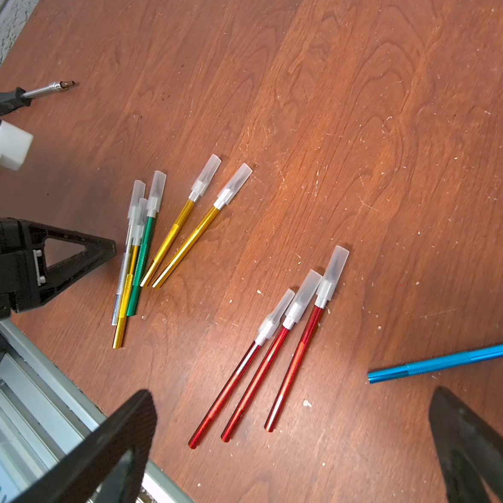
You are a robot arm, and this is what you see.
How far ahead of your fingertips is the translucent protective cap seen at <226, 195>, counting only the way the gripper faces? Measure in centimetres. Approximately 19.6 centimetres.
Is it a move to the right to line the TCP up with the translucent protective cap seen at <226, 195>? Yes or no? no
